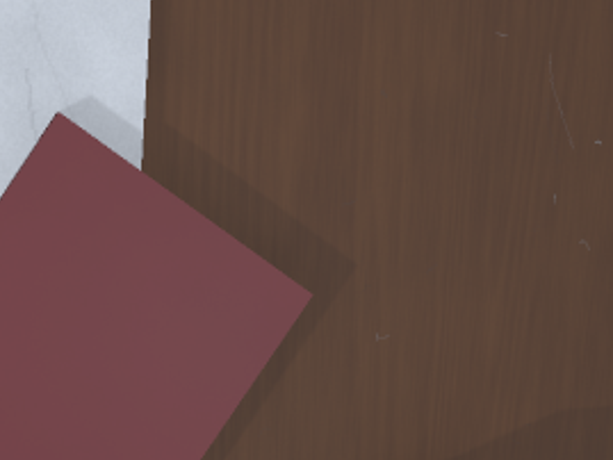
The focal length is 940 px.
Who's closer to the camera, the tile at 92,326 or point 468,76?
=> the tile at 92,326
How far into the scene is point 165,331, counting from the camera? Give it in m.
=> about 0.200 m
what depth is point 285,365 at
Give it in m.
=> about 0.219 m
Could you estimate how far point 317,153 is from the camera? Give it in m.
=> about 0.218 m
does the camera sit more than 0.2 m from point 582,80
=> yes
